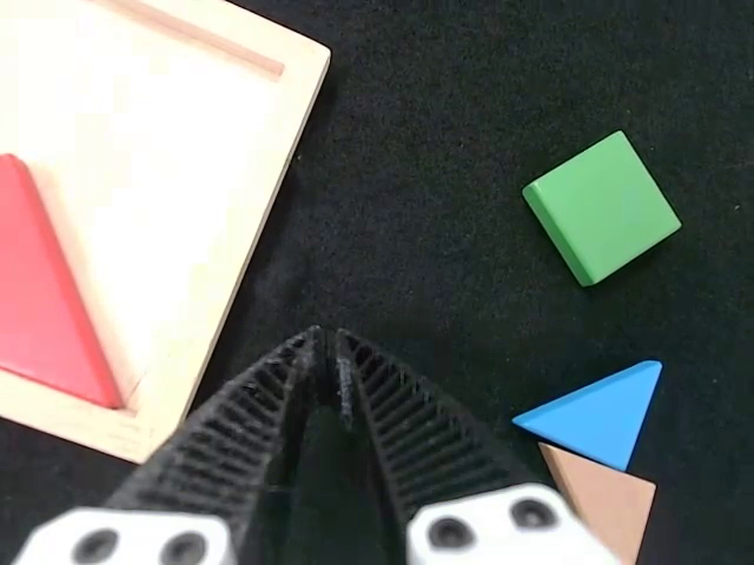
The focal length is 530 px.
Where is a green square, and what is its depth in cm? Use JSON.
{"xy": [601, 206], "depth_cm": 16.2}
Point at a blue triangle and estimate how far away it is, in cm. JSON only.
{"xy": [595, 420], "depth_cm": 15.4}
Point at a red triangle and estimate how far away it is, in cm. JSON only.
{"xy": [51, 347], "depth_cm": 13.4}
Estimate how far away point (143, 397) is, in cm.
13.8
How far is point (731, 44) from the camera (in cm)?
19.0
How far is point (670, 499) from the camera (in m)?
0.162
